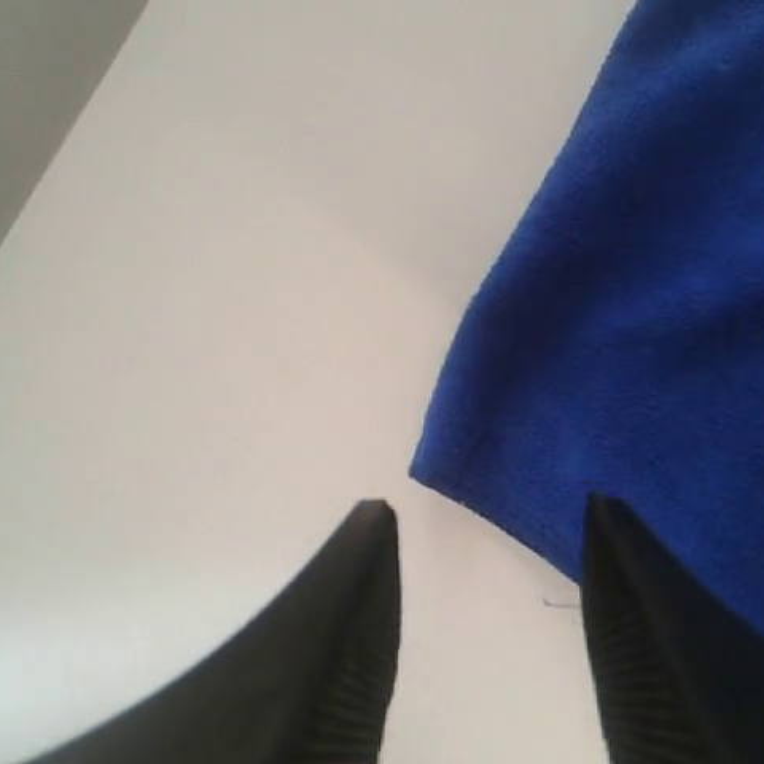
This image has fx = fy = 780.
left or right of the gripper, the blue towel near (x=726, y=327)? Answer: For the blue towel near (x=726, y=327), it's right.
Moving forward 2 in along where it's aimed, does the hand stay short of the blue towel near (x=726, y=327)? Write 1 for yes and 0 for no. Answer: 1
